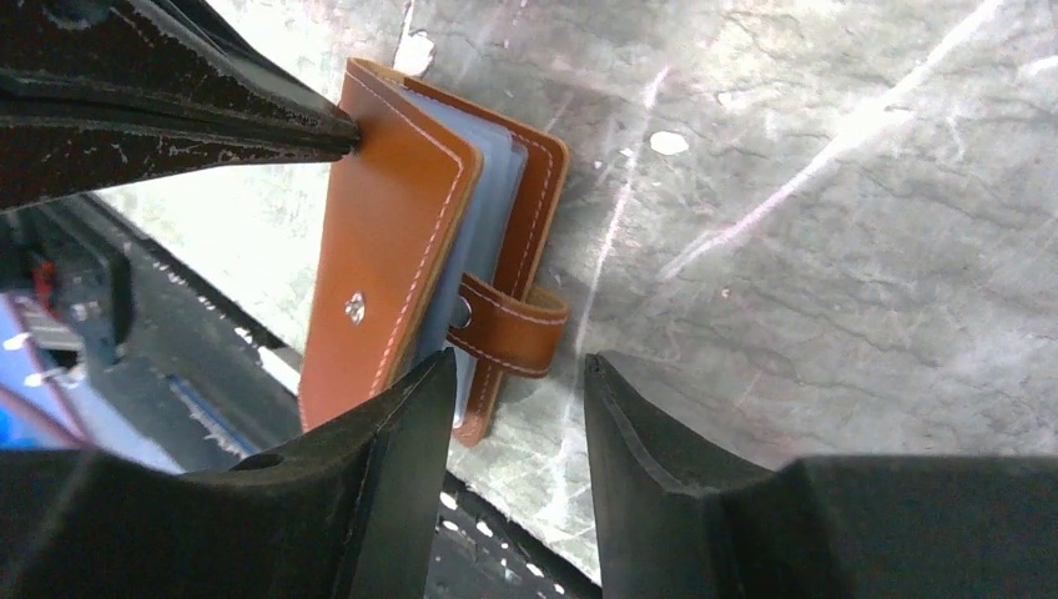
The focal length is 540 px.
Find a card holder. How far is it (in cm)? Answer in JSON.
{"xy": [446, 187], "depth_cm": 11.2}
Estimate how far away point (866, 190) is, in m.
0.109
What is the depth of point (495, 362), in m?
0.144
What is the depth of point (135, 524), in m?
0.036
